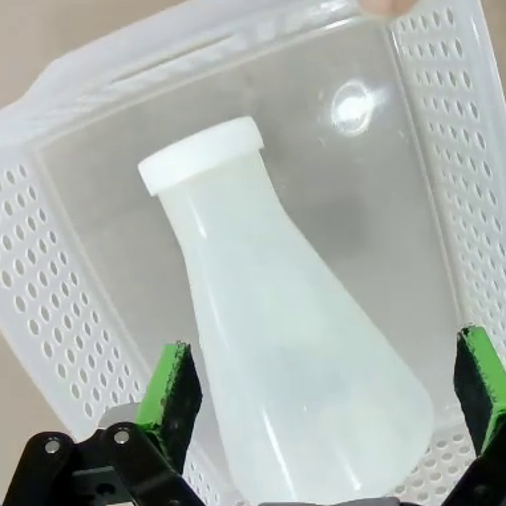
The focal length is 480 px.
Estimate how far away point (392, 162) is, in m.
0.235
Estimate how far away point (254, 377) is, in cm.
18.0
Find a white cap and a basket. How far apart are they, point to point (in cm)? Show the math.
White cap: pixel (221, 144), depth ~ 17.5 cm
Basket: pixel (383, 121), depth ~ 22.8 cm
Gap across the image ~ 7.1 cm
Depth gap = 22.8 - 17.5 = 5.3 cm
Distance = sqrt(gap across the image**2 + depth gap**2) = sqrt(7.1**2 + 5.3**2) = 8.9 cm
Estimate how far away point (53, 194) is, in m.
0.221
